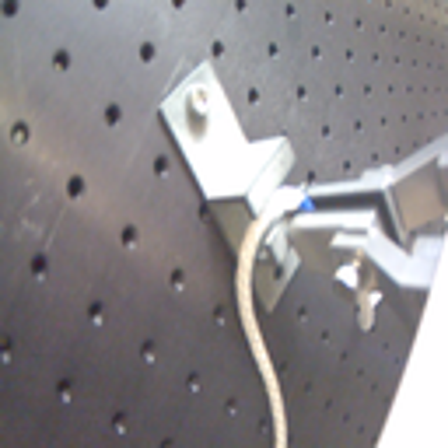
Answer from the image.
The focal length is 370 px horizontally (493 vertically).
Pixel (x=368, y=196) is 6.4 cm above the table.
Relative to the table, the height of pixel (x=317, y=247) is 4.5 cm.
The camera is 12.9 cm above the table.
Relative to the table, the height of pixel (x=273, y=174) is 2.8 cm.
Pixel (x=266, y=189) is 2.8 cm above the table.
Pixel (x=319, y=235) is 4.8 cm above the table.
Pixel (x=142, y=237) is 0.0 cm above the table.
